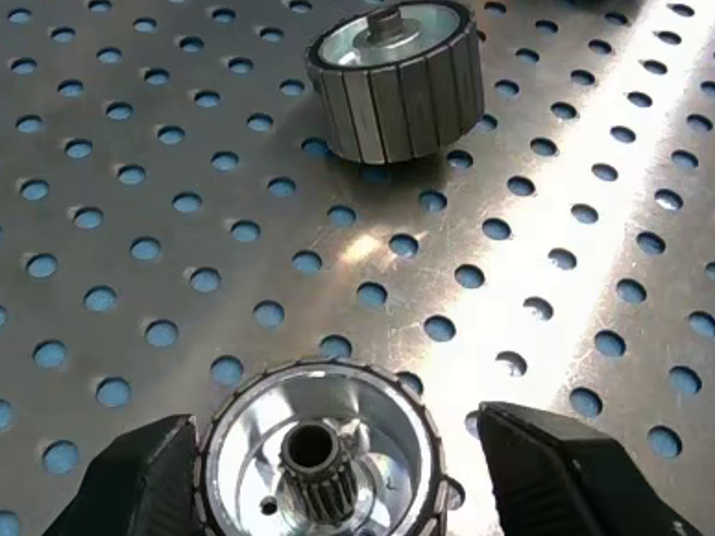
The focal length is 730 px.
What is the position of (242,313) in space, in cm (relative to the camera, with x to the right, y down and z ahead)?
(-2.5, 1.0, 15.4)

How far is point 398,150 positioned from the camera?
17.0 cm

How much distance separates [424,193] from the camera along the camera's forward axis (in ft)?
0.587

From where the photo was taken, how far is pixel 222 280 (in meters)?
0.159

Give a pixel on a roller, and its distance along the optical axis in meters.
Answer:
[322,520], 0.102 meters

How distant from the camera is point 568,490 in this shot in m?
0.077

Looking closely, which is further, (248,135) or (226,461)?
(248,135)

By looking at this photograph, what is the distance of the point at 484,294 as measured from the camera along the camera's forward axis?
0.161 meters

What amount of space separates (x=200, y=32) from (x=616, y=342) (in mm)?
141

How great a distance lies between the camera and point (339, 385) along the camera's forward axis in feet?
0.378

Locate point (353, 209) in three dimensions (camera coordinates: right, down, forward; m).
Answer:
(-0.001, -0.013, 0.174)

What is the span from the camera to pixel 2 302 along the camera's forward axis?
0.150 meters

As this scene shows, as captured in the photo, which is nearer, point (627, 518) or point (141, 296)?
point (627, 518)

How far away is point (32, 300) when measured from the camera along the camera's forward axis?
0.151 meters

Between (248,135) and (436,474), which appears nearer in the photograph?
(436,474)

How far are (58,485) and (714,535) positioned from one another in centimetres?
11.8

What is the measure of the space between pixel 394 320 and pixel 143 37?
11.7cm

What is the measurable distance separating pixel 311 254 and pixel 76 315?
0.175 ft
